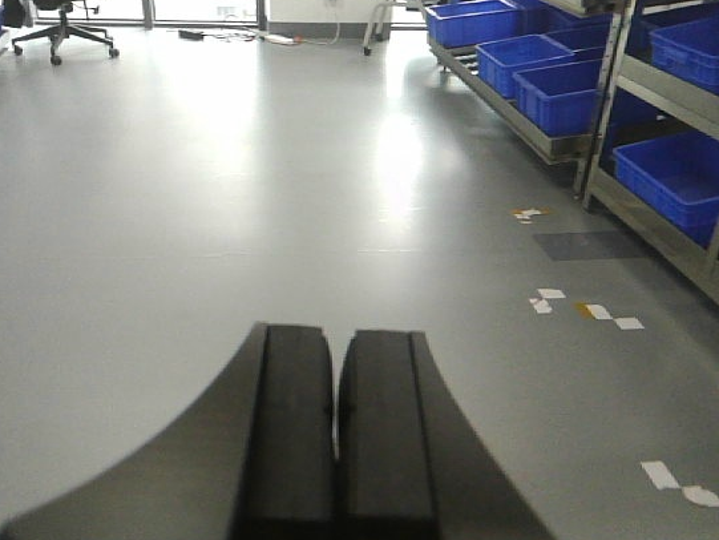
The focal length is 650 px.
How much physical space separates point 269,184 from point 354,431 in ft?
7.832

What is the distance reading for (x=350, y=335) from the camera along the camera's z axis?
1705 mm

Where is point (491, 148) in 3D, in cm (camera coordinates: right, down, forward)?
(56.0, -51.8, 284.4)

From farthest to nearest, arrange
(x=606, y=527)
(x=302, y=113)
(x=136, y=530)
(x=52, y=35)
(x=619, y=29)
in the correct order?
(x=52, y=35)
(x=302, y=113)
(x=619, y=29)
(x=606, y=527)
(x=136, y=530)

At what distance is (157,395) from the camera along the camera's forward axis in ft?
4.828

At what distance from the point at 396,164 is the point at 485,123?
0.685 metres

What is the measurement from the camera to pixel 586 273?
203.2 cm

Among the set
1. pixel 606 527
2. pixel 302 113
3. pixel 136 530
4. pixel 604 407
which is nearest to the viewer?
pixel 136 530

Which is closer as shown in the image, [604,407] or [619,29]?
[604,407]

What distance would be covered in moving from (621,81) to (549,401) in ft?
3.667

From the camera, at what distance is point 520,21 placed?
356.2 cm

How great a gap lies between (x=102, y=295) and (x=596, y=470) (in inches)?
49.69

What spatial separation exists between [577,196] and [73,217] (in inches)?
69.27

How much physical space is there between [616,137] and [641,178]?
1.205ft

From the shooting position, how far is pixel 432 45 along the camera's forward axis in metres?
3.675

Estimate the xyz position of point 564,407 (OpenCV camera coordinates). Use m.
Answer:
(0.454, 0.304, 1.541)

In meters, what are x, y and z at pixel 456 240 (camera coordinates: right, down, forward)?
(0.312, -0.096, 2.156)

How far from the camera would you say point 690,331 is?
71.38 inches

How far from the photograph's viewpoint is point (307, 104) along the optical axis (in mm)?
3217

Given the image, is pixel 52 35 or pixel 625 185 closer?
pixel 625 185

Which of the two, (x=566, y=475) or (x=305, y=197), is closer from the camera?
(x=566, y=475)

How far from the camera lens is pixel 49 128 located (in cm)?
278.3

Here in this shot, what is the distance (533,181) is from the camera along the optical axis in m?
2.578
